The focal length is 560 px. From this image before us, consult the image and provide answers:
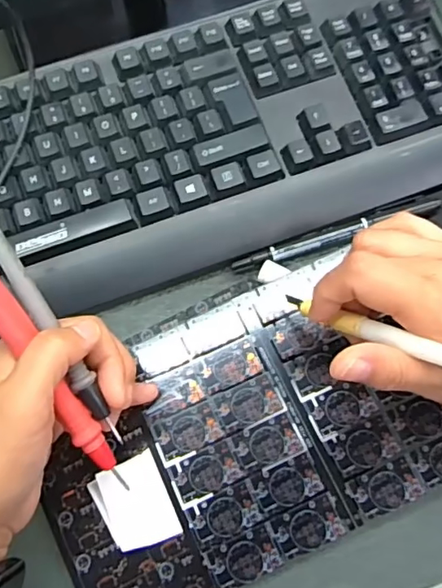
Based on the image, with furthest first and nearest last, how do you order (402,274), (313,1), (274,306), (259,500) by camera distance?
(313,1) > (274,306) > (259,500) > (402,274)

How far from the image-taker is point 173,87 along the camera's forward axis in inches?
14.03

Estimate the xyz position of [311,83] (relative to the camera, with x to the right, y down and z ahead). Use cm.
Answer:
(5.9, -13.8, 36.7)

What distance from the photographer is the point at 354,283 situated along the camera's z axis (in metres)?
0.248

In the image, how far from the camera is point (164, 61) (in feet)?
1.191

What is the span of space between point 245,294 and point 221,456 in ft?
0.319

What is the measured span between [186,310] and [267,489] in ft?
0.373

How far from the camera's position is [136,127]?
1.144 feet

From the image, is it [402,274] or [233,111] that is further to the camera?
[233,111]

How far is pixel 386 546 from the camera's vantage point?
0.993ft

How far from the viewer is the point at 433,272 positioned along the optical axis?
0.251m

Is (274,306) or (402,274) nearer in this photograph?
(402,274)

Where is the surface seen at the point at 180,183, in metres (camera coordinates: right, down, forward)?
(-0.025, -0.068, 0.340)

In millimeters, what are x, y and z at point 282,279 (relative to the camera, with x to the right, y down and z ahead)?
(38, -9, 341)

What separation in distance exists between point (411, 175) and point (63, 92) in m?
0.229

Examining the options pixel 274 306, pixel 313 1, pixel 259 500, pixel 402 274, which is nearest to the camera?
pixel 402 274

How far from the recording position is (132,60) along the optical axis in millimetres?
361

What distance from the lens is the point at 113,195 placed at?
338mm

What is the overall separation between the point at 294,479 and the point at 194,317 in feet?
0.358

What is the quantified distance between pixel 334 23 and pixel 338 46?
0.057ft

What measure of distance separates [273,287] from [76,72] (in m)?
0.187

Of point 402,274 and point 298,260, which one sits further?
point 298,260

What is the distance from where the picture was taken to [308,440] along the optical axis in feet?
1.014
